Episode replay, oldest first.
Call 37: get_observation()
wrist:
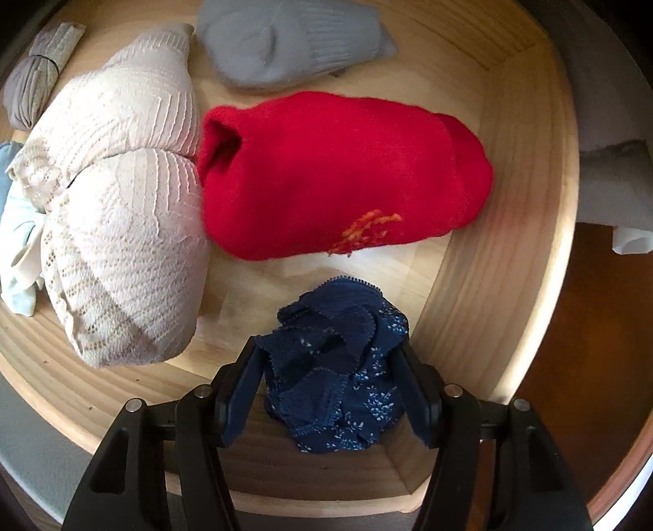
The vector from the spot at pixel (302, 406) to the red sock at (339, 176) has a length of 8.5 centimeters.
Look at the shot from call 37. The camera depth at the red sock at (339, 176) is 7.1 centimeters.
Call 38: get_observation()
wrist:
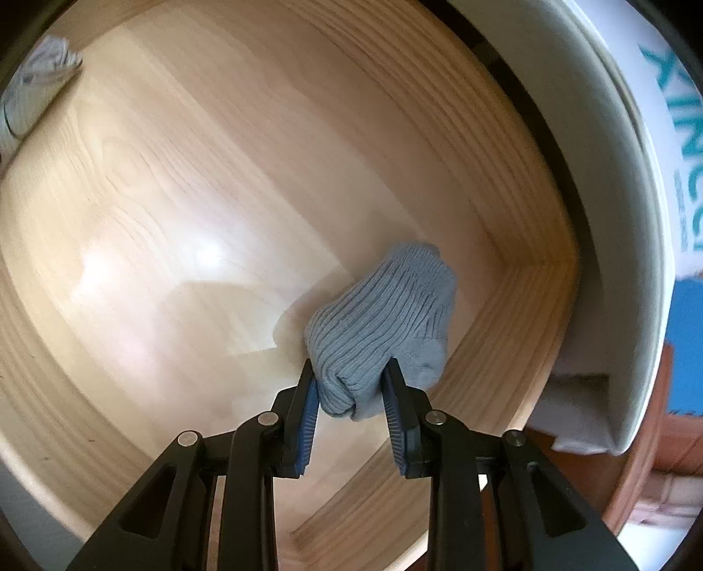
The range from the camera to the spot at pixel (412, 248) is 12.5 centimeters.
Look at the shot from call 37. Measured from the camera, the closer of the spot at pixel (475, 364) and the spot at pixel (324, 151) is the spot at pixel (324, 151).
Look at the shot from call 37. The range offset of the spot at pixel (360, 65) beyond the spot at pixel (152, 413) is 3.5 centimeters.
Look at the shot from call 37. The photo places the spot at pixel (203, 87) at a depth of 8.9 centimeters.
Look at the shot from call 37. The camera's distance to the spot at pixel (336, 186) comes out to 7.3 centimeters.
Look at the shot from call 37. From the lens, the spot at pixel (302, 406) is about 9.1 centimeters away.
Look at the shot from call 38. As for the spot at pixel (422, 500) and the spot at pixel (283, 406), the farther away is the spot at pixel (422, 500).
